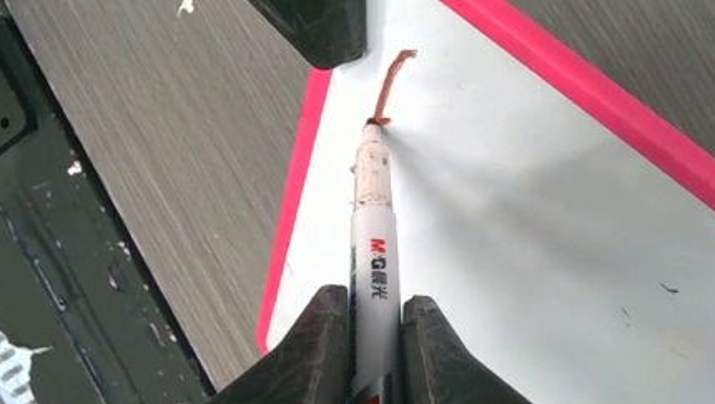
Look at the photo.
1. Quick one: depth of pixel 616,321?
approximately 165mm
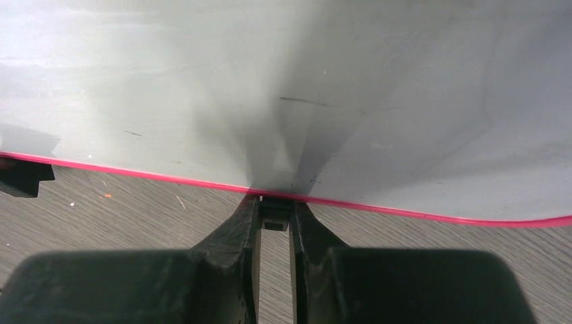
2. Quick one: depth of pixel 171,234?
approximately 189mm
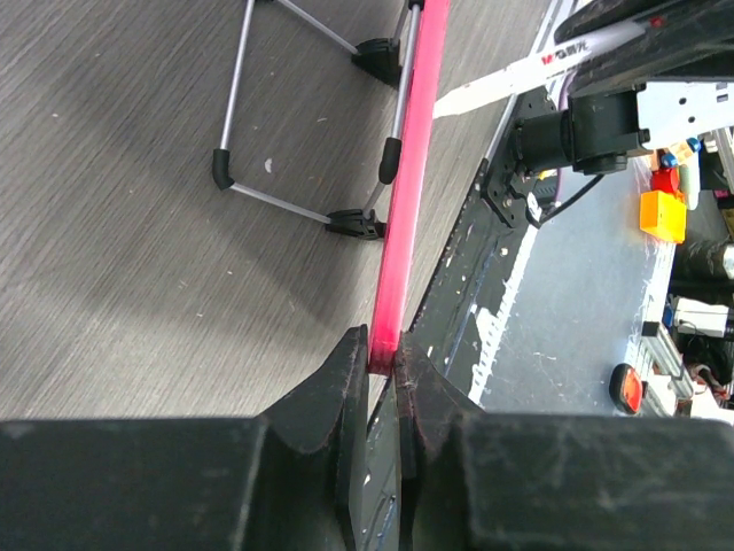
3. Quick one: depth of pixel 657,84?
approximately 436mm
